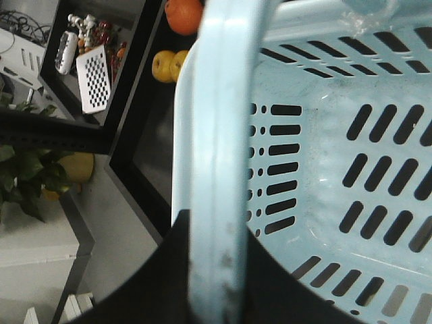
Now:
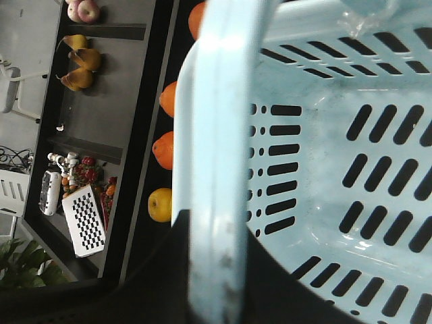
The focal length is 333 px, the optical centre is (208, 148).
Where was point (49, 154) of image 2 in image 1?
[69, 15]
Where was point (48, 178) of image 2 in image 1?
[66, 38]
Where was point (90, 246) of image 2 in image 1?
[97, 104]
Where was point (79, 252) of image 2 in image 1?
[86, 108]
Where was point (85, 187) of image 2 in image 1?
[99, 47]
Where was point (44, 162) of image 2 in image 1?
[63, 23]
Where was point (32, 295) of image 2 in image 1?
[40, 119]
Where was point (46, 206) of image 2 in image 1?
[61, 64]
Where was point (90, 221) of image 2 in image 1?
[99, 81]
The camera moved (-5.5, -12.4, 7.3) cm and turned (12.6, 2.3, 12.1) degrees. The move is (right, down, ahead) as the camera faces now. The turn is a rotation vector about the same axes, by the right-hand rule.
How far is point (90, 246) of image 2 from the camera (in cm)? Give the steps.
Match in image 1: (97, 104)
Lens distortion: small
With the camera's turn undone = (97, 104) rotated by (-12.6, -2.3, -12.1) degrees = (83, 203)
Disparity in y = 203 - 246 = -43 px
Pixels from centre = 203 - 148 = 55 px
Depth = (focal length * move down - pixels from centre * move ahead) / disparity = (333 * (-12.4) - 55 * 7.3) / (-43) = (-4129.2 - 401.5) / (-43) = -4530.7 / (-43) = 105.4 cm
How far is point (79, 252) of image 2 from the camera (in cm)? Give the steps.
Match in image 1: (86, 108)
Lens distortion: small
With the camera's turn undone = (86, 108) rotated by (-12.6, -2.3, -12.1) degrees = (72, 210)
Disparity in y = 210 - 252 = -42 px
Pixels from centre = 210 - 148 = 62 px
Depth = (focal length * move down - pixels from centre * move ahead) / disparity = (333 * (-12.4) - 62 * 7.3) / (-42) = (-4129.2 - 452.6) / (-42) = -4581.8 / (-42) = 109.1 cm
